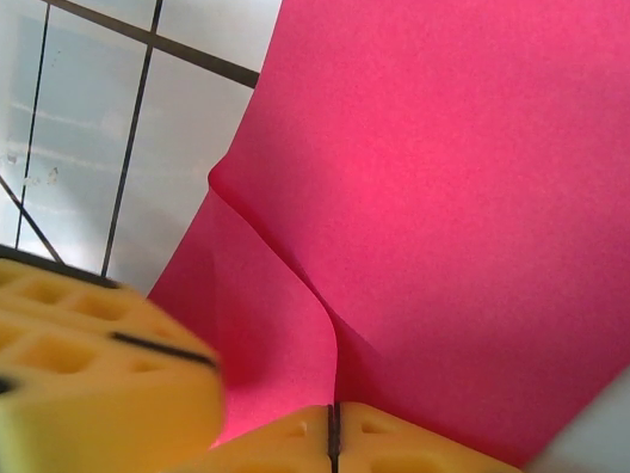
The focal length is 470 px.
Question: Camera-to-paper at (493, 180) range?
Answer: 7.6 centimeters

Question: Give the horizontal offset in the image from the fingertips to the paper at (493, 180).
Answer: 2.5 centimeters right

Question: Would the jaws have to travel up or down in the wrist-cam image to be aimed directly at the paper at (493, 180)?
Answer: up

